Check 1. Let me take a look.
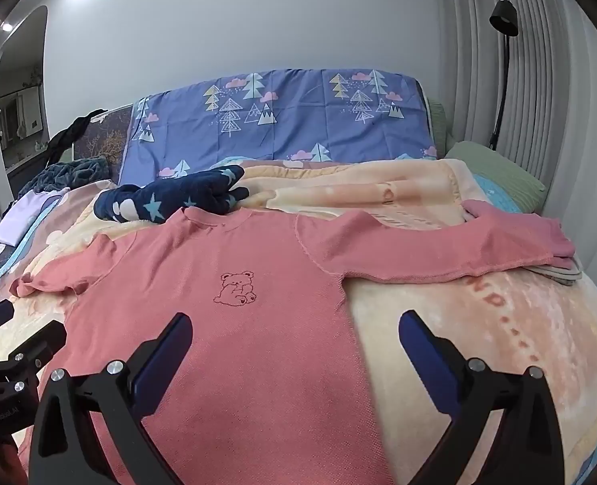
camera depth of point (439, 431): 131 mm
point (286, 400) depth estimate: 172 mm
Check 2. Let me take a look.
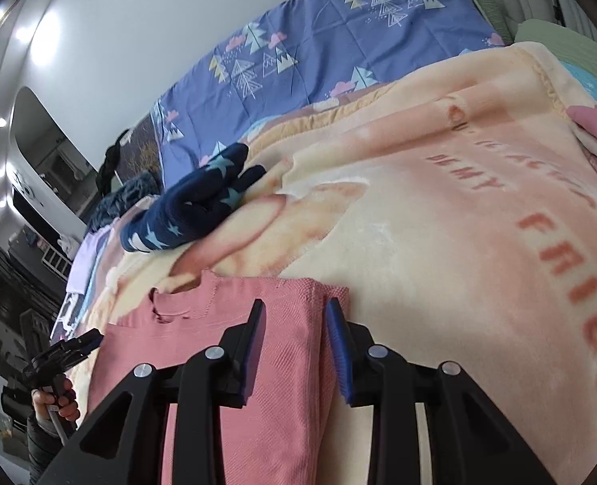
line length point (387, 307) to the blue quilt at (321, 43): 871 mm
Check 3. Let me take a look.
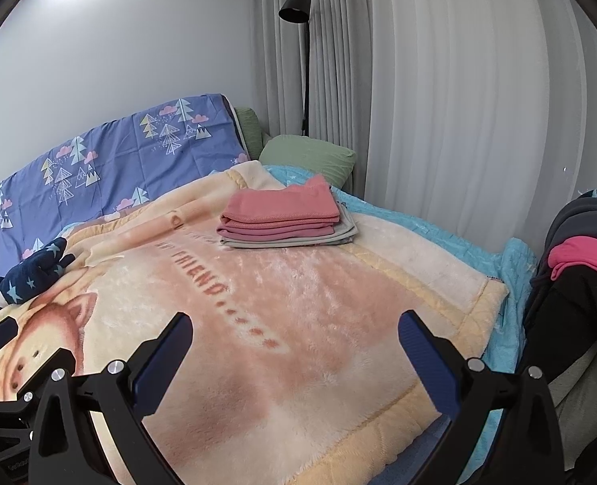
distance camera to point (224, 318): 265 mm
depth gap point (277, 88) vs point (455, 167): 565 mm
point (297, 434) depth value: 162 mm
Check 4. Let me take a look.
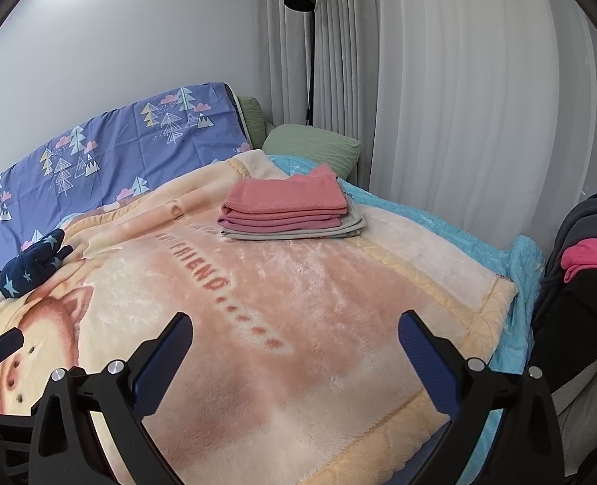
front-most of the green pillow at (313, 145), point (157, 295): point (157, 295)
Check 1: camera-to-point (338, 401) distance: 166 mm
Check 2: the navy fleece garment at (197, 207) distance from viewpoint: 331 mm
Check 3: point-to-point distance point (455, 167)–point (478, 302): 548 mm
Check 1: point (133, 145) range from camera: 916 mm
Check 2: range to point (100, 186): 1217 mm
